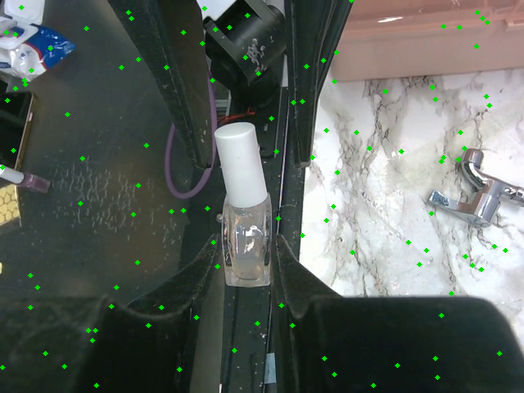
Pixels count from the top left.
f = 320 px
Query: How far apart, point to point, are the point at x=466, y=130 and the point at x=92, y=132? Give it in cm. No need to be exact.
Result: My estimate is 53 centimeters.
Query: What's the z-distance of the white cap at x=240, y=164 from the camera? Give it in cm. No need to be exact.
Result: About 12 centimeters.
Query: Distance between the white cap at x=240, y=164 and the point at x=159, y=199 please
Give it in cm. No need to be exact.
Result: ~36 centimeters
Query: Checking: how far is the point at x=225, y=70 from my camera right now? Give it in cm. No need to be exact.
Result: Approximately 35 centimeters.
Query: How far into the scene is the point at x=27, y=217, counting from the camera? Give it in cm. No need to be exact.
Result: I'd estimate 49 centimeters.
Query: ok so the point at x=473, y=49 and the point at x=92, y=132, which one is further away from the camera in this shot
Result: The point at x=92, y=132, I'd say.
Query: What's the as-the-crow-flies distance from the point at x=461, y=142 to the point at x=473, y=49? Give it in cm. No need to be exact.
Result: Roughly 10 centimeters.
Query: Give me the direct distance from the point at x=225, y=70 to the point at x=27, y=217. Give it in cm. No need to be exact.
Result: Just about 39 centimeters.
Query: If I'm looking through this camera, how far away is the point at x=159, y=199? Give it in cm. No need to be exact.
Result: The point at x=159, y=199 sits about 45 centimeters away.
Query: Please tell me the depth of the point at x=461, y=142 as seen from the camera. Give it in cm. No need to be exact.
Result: Looks like 39 centimeters.
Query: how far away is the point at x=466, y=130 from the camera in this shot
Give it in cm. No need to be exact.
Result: Estimated at 39 centimeters.
